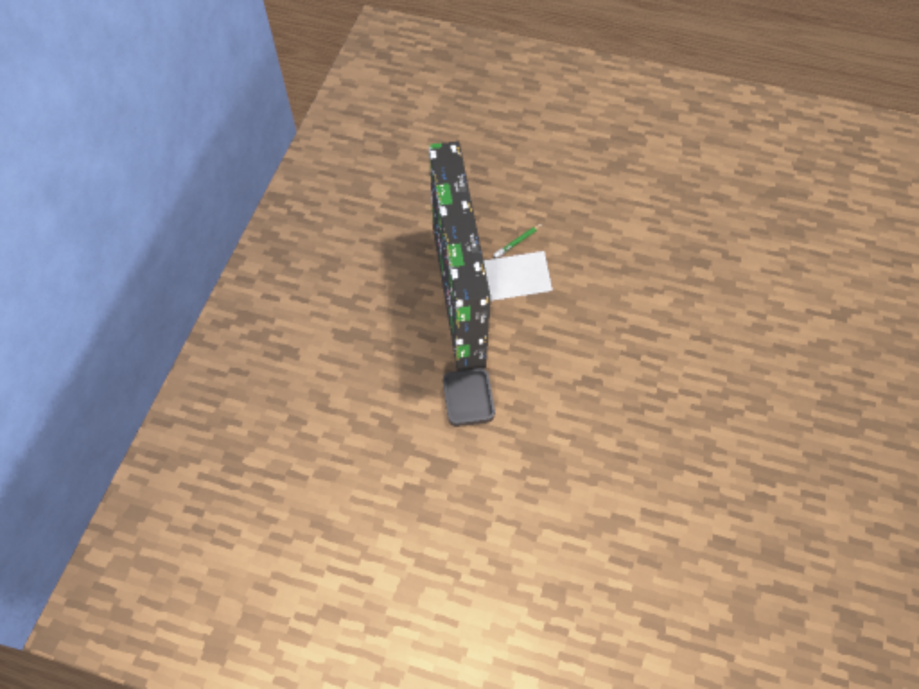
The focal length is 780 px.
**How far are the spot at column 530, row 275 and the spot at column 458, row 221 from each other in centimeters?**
19

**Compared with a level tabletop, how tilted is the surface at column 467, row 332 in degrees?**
90

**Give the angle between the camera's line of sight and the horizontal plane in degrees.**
61

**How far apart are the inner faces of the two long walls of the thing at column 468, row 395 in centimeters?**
5

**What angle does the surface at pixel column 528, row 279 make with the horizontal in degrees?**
19

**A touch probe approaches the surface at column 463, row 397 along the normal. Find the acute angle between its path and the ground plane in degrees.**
90

